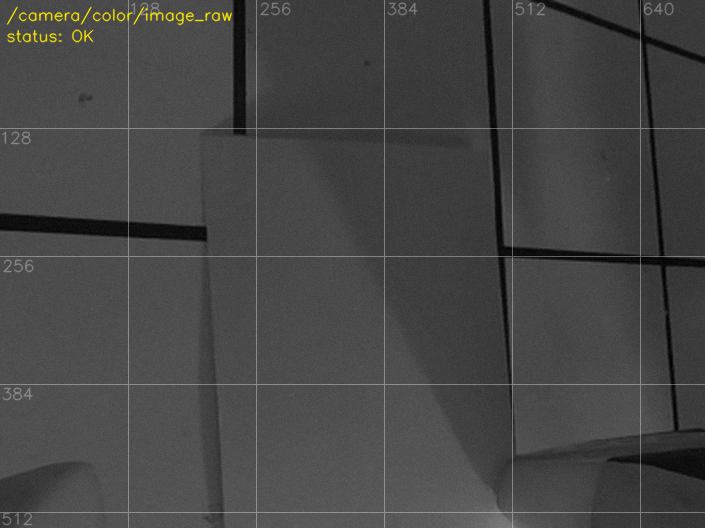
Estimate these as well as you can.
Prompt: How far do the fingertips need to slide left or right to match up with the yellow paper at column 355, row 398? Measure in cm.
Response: 0.4 cm to the right

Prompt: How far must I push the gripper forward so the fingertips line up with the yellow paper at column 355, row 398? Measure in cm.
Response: roughly 9.3 cm

